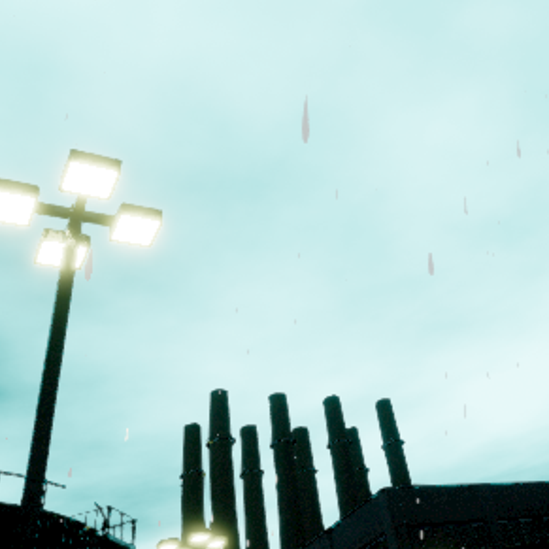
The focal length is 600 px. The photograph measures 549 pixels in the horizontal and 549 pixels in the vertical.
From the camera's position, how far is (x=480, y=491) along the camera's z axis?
44542mm

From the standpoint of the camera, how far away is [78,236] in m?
9.41

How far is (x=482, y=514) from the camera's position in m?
43.8

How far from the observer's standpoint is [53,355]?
8.29m

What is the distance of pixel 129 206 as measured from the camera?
9.77m

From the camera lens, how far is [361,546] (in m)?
43.6

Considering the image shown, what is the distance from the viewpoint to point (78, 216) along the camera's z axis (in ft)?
31.5

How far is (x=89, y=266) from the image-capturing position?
116 inches
